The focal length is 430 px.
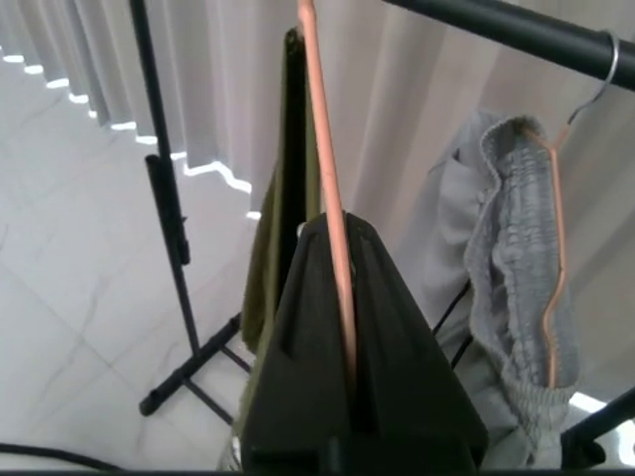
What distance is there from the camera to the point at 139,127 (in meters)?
1.901

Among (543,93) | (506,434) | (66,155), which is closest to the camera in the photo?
(506,434)

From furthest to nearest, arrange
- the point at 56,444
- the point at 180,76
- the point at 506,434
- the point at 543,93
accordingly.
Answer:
the point at 180,76
the point at 56,444
the point at 543,93
the point at 506,434

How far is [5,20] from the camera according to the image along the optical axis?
80.88 inches

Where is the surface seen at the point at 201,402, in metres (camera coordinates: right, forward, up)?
(-0.323, 1.183, -0.462)

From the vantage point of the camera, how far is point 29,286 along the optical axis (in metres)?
1.373

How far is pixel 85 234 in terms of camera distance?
5.048ft

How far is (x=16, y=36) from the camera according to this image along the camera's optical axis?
2099 millimetres

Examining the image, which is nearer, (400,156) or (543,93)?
(543,93)

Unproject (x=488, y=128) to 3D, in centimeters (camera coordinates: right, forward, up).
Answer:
(15.4, 38.8, 9.8)

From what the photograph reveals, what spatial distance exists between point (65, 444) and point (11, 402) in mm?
210

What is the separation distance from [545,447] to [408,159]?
102.7 centimetres

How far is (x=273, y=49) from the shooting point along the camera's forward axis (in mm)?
1225

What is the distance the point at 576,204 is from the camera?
3.270 feet

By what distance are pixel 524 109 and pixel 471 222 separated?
0.656m

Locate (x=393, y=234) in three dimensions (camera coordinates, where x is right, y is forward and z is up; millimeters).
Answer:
(249, 1410, 11)

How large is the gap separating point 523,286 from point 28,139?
217.2 cm

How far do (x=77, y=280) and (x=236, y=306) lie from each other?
1.801ft

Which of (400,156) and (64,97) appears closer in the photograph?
(400,156)

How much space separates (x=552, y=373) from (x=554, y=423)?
0.110 ft

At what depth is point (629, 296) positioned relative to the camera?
3.514ft

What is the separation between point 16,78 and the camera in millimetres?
2178

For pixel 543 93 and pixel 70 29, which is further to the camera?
pixel 70 29
